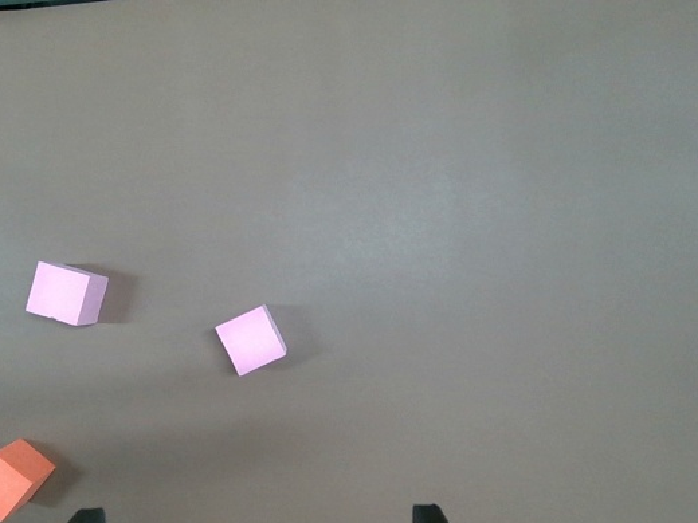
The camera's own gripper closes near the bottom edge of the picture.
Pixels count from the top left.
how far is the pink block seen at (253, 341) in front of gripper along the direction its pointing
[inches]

roughly 16.9 in

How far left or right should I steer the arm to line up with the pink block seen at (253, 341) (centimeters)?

3.4 cm to the left

